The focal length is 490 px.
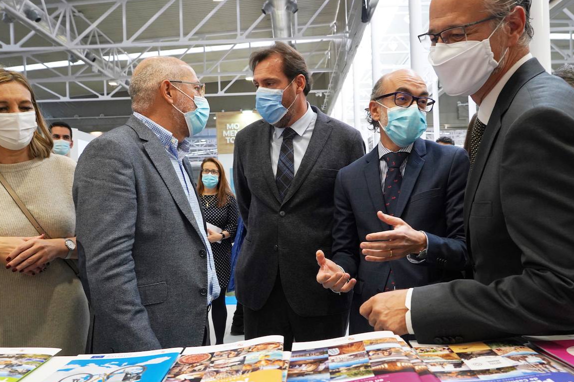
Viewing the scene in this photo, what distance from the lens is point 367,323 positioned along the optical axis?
213 centimetres

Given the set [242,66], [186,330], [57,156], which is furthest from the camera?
[242,66]

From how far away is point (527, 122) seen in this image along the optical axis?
103 cm

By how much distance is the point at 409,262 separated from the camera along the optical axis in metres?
2.01

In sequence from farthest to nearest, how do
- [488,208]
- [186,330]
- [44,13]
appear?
[44,13] > [186,330] > [488,208]

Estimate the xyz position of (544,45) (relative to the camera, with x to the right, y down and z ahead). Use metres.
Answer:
(1.36, -0.77, 2.62)

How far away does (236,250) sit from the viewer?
12.9 feet

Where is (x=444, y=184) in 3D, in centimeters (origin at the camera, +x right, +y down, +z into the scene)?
(66, -3, 205)

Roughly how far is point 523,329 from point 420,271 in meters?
0.94

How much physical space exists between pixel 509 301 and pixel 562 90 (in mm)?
483

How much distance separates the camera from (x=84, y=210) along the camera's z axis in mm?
1701

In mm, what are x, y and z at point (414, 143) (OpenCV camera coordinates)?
(577, -215, 2244)

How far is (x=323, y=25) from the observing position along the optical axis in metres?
12.8

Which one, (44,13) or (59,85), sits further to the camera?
(59,85)

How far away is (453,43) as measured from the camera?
1.41 metres

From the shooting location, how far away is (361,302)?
2.14m

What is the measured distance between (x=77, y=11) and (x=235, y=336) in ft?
28.1

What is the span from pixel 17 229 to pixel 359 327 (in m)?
1.51

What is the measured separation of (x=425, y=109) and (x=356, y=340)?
60.2 inches

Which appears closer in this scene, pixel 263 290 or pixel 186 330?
pixel 186 330

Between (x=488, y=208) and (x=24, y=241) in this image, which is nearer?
(x=488, y=208)

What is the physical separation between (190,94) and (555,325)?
1.66 meters

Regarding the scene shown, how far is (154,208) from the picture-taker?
1.83 m
